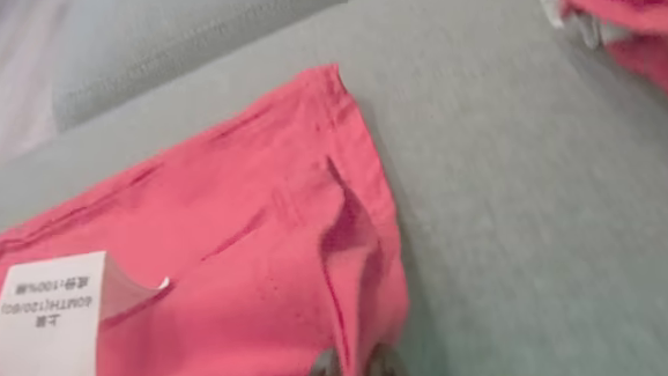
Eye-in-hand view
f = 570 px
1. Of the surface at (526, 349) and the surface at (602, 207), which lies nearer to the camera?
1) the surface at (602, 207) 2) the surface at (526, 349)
2
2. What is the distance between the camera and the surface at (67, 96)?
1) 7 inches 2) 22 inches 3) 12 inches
2
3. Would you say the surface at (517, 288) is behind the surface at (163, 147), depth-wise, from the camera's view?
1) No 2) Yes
1
